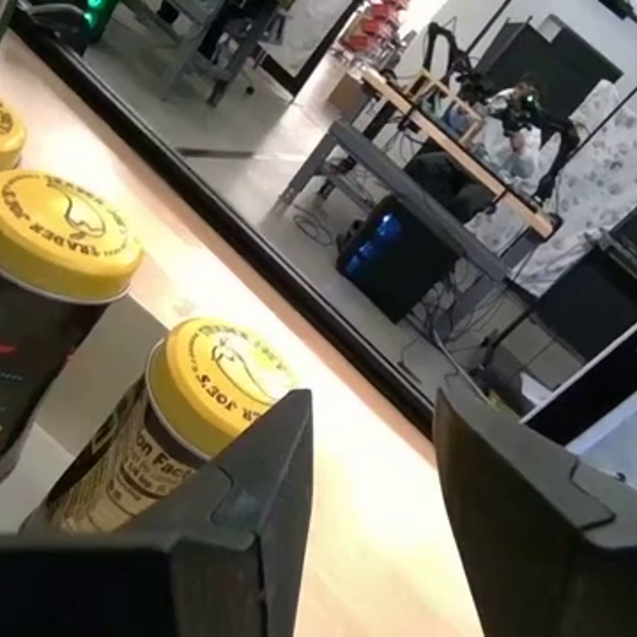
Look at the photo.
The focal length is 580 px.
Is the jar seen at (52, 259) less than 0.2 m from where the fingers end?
Yep

